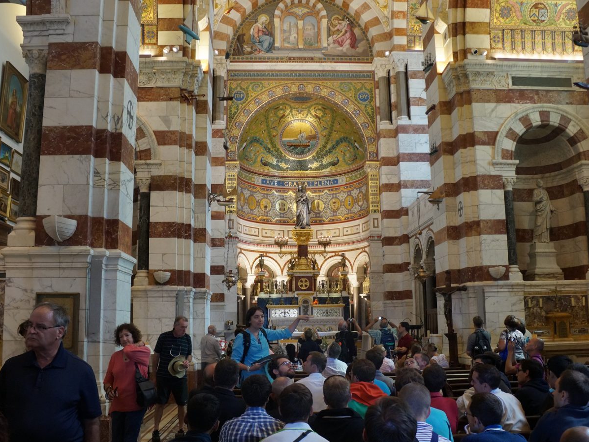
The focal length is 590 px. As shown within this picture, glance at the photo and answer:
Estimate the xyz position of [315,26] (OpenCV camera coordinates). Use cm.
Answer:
(89, -839, 2532)

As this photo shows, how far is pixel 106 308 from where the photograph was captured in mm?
7214

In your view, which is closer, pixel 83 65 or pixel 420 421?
pixel 420 421

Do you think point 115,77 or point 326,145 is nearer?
point 115,77

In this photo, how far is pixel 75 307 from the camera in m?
7.02

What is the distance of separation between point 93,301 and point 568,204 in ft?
37.3

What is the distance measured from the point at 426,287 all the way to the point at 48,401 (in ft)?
55.0

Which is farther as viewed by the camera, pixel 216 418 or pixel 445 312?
pixel 445 312

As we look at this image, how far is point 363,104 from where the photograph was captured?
24.5m

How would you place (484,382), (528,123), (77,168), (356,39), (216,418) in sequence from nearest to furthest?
(216,418) < (484,382) < (77,168) < (528,123) < (356,39)

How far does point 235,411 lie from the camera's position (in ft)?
13.8

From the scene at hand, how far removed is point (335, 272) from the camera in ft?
89.8

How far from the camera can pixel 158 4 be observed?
13066 mm

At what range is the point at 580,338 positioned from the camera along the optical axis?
39.4 feet

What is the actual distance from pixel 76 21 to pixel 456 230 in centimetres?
868

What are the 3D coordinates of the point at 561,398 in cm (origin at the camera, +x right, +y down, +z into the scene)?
(158, 105, 346)

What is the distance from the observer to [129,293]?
7.95m

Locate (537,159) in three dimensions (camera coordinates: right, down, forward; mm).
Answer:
(5983, -1523, 14415)

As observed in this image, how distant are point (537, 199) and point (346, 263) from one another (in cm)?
1404

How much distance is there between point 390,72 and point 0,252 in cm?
1824

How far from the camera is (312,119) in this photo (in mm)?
27417

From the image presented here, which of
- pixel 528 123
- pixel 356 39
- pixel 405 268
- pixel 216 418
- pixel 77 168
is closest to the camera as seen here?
pixel 216 418

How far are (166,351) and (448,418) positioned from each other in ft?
11.6
